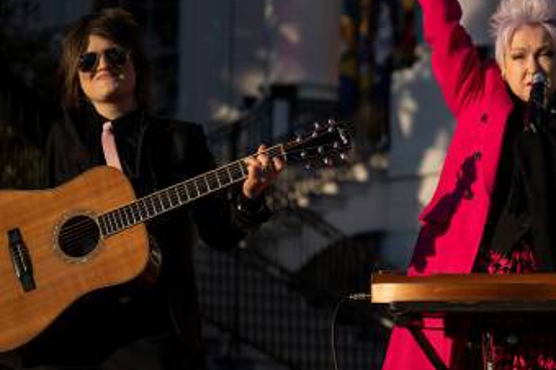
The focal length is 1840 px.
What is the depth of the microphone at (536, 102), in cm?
591.8
